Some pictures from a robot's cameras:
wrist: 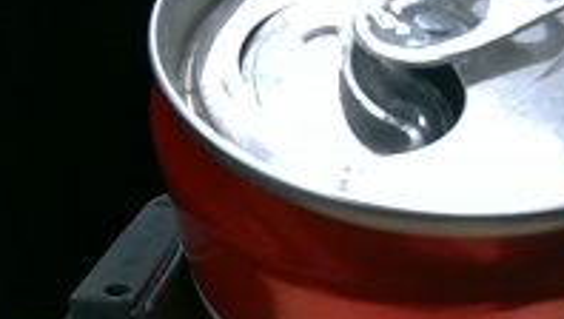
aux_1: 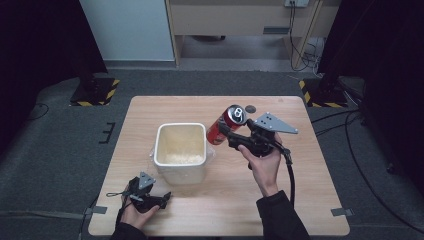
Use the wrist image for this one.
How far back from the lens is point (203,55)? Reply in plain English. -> From the lens, point (203,55) is about 0.08 m away.
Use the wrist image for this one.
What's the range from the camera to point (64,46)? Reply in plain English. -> The camera sees point (64,46) at a depth of 1.33 m.
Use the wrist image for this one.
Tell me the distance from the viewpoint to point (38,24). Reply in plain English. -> Relative to the camera, point (38,24) sits at a depth of 1.29 m.
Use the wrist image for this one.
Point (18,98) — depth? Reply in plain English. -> Point (18,98) sits 1.29 m from the camera.
